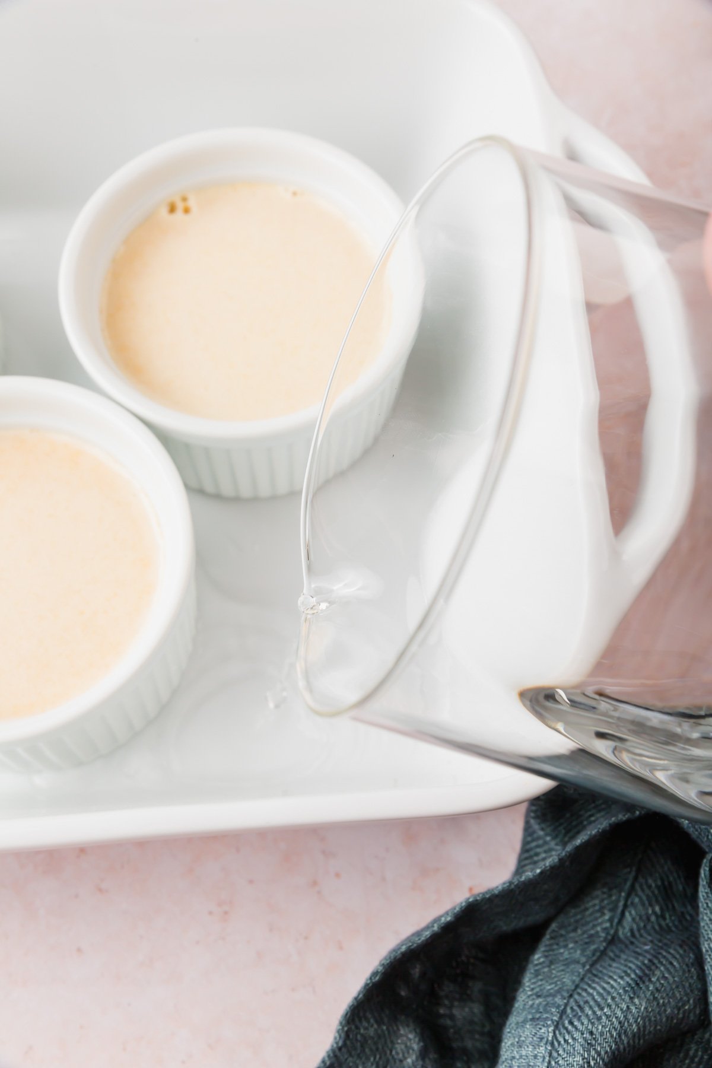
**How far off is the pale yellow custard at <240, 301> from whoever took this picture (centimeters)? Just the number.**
40.0

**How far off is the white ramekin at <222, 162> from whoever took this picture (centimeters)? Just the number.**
40.8

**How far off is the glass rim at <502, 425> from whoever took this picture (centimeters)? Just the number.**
25.2

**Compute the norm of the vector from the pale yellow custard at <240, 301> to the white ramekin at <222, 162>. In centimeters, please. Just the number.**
3.9

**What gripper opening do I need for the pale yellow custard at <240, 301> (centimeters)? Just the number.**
7.3

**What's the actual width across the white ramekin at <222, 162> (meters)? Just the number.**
0.089

